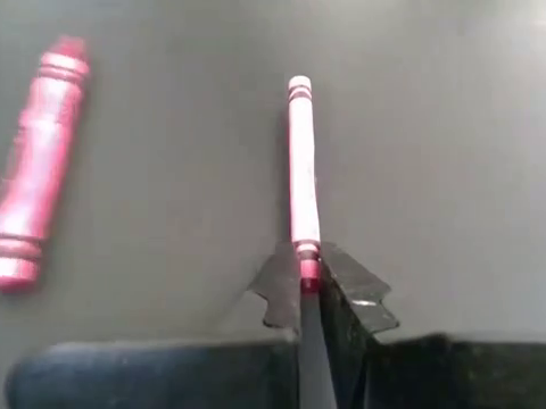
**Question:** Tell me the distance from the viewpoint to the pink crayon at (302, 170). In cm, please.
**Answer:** 12.1

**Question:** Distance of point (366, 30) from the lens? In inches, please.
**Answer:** 7.8

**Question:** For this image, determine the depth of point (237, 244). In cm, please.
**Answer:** 12.0

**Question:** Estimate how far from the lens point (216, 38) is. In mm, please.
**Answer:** 167

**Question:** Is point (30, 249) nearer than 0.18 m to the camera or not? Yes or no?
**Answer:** Yes

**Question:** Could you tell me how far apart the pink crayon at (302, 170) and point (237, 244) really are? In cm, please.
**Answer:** 3.2

